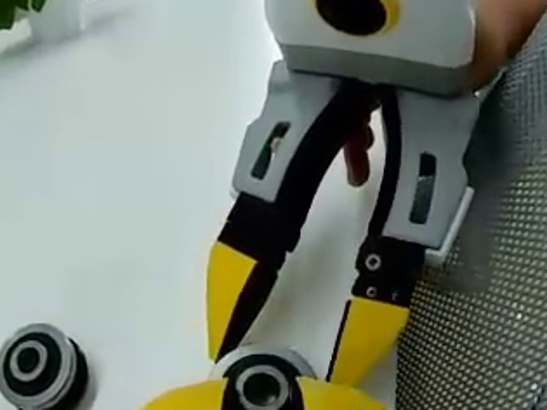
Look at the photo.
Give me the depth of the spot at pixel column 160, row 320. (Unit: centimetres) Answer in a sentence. The estimated depth of the spot at pixel column 160, row 320 from the camera is 16.3 centimetres.
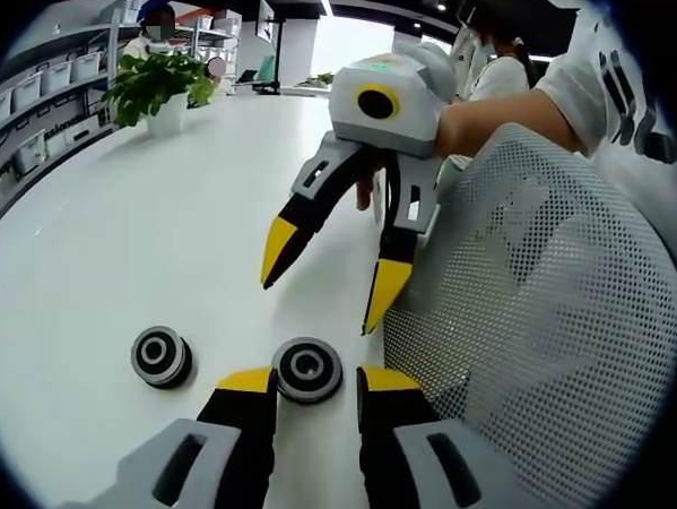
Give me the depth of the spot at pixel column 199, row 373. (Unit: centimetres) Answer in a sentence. The estimated depth of the spot at pixel column 199, row 373 from the camera is 12.5 centimetres.
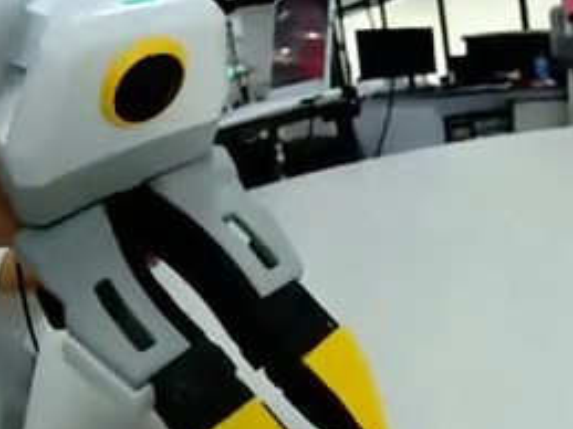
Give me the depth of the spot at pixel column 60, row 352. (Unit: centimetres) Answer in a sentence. The estimated depth of the spot at pixel column 60, row 352 from the camera is 29.7 centimetres.
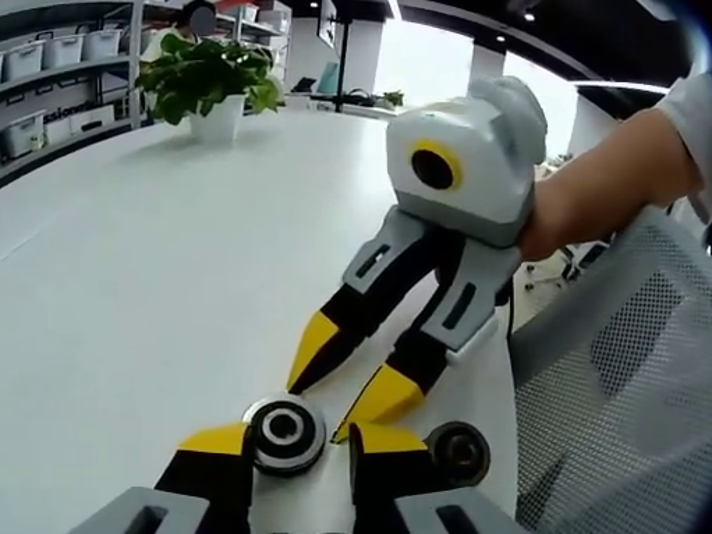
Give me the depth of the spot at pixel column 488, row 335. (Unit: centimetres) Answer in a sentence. The estimated depth of the spot at pixel column 488, row 335 from the camera is 12.8 centimetres.
